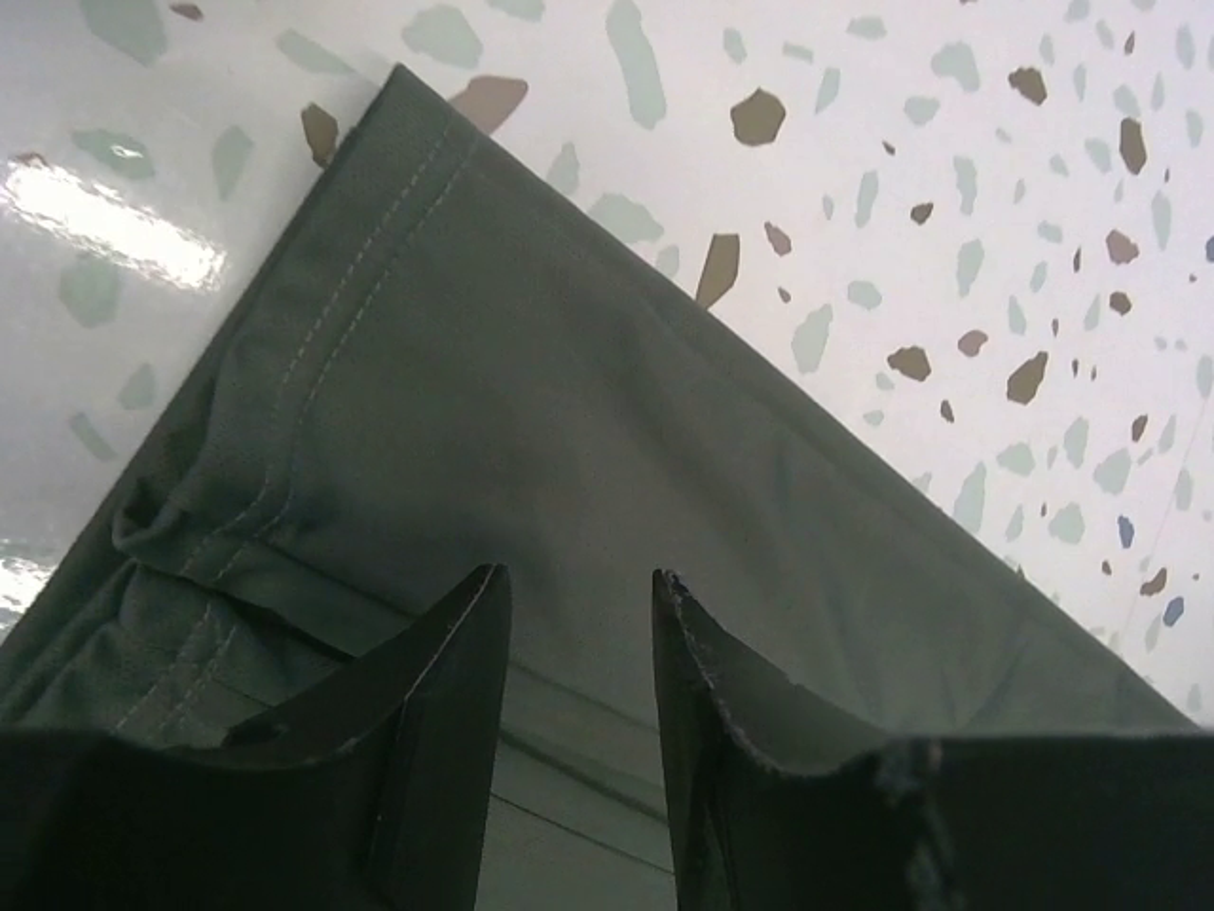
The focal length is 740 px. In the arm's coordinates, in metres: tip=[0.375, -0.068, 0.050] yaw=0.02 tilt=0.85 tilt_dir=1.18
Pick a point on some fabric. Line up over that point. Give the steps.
Fabric: at (452, 384)
Where the gripper would land: (517, 547)
Offset right in the picture ≈ -0.016 m
Offset up in the picture ≈ 0.040 m
Picture right, in the arm's axes = (cos(yaw), sin(yaw)) = (cos(0.02), sin(0.02)) = (1.000, 0.020)
Picture up, in the arm's axes = (-sin(yaw), cos(yaw)) = (-0.020, 1.000)
Move = offset right × picture right + offset up × picture up = -0.016 × (1.000, 0.020) + 0.040 × (-0.020, 1.000) = (-0.017, 0.040) m
New position = tip + move = (0.375, -0.068) + (-0.017, 0.040) = (0.358, -0.028) m
Distance to move = √((-0.017)² + 0.040²) = 0.043 m
Lined up before moving (within 0.02 m)? 0.043 ≥ 0.02, so no
